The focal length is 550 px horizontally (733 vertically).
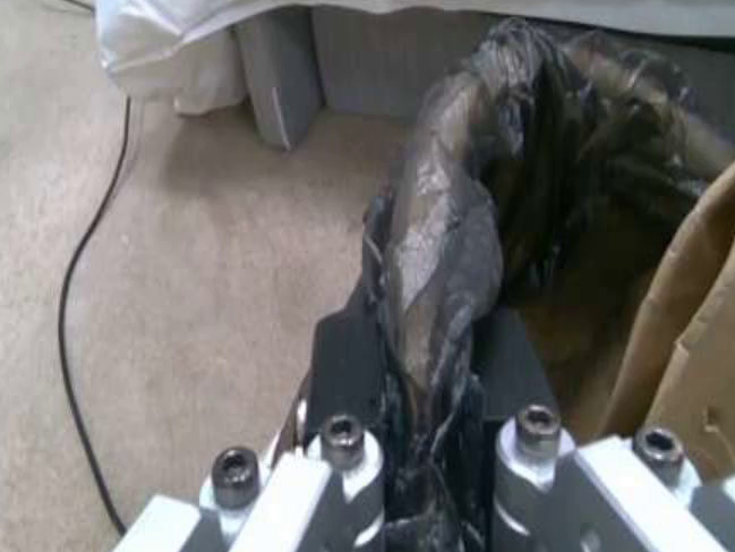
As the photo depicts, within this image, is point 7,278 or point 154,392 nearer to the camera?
point 154,392

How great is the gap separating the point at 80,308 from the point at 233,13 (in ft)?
1.145

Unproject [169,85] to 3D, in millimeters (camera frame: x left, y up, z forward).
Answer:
(286, 205, 797)

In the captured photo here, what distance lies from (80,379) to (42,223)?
0.876 ft

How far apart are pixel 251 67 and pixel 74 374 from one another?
1.249 feet

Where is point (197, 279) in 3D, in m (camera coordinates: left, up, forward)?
(0.224, -0.004, 0.728)

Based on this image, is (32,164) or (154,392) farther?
(32,164)

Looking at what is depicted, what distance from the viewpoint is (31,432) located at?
0.624 m

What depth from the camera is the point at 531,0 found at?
537mm

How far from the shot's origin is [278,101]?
0.797 m

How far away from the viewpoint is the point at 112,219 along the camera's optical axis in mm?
812

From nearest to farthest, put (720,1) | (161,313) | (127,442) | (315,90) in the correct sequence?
(720,1) → (127,442) → (161,313) → (315,90)

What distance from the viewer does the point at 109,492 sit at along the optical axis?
1.883 ft

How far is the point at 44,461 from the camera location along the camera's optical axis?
0.602 m

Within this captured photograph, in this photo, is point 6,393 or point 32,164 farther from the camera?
point 32,164

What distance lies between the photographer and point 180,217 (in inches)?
31.50

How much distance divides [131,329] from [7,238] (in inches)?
11.17

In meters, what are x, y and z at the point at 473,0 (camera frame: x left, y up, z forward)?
(-0.108, 0.210, 0.568)

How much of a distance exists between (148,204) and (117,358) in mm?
219

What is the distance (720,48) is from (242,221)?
0.591m

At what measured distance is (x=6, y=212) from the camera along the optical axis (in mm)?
847

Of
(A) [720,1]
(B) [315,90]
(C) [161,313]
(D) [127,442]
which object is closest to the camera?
(A) [720,1]

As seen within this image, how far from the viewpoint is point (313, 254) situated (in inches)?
28.87
